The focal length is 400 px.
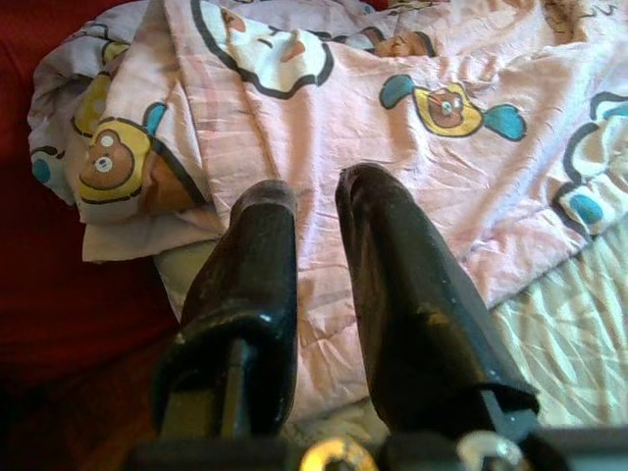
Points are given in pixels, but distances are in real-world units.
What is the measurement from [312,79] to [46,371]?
75.8 centimetres

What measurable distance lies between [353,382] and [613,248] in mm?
247

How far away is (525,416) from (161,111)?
1.093ft

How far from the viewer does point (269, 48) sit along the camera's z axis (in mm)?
360

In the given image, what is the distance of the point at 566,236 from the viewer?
0.31 metres

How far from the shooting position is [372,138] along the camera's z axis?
1.149ft

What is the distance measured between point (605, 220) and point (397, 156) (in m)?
0.18

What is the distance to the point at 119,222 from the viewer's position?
359mm

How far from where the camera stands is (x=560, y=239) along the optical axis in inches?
12.11

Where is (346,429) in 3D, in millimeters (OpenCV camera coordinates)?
(24, 136, 267)

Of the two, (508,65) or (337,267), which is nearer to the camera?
(337,267)

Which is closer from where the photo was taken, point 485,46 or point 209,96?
point 209,96

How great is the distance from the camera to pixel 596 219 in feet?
1.05

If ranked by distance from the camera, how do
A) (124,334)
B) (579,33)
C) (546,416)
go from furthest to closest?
(124,334)
(579,33)
(546,416)

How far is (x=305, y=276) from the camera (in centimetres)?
29.2

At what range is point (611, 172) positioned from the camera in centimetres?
34.3

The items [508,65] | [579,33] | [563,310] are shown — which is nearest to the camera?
[563,310]

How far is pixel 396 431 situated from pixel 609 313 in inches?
11.05

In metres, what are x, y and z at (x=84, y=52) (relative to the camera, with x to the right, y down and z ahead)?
(-0.244, -0.193, 0.415)

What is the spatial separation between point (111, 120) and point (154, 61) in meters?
0.07

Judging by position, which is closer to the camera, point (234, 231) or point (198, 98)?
point (234, 231)

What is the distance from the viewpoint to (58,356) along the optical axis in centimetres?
73.1

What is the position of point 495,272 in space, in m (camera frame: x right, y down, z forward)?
(0.136, 0.030, 0.287)
